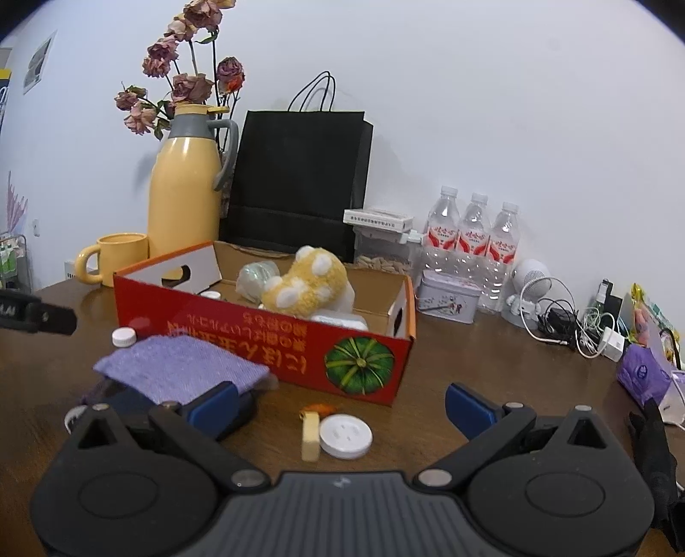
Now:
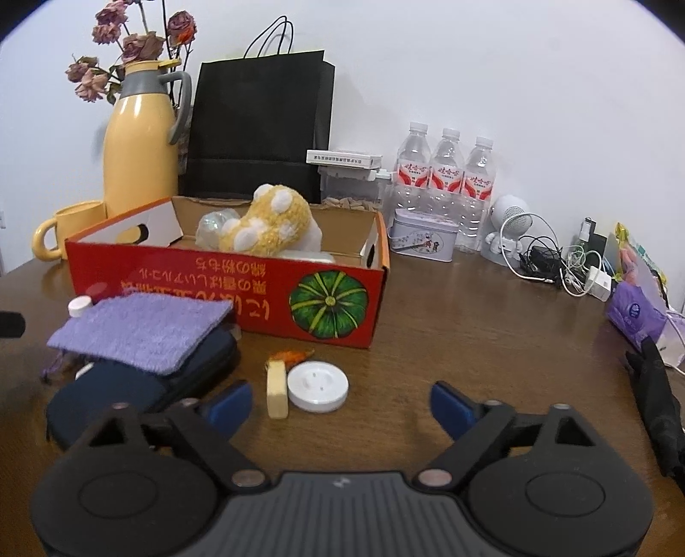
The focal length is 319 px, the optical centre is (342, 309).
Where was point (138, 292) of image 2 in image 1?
[184, 335]
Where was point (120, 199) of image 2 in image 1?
[164, 236]
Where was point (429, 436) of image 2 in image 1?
hidden
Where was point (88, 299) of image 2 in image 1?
[132, 331]
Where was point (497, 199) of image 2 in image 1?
[519, 263]
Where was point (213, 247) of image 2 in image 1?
[253, 297]
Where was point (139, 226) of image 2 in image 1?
[183, 267]
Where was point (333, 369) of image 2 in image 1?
[359, 422]
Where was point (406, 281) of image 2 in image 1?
[428, 342]
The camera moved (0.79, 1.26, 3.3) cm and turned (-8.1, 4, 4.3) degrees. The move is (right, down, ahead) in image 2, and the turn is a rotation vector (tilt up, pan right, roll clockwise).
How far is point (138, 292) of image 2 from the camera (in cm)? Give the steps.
Match in image 1: (184, 335)
Lens distortion: too large to triangulate
Estimated depth ≈ 24.1 cm
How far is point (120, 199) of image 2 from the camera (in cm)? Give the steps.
Match in image 1: (164, 236)
Lens distortion: too large to triangulate
Estimated depth ≈ 38.8 cm
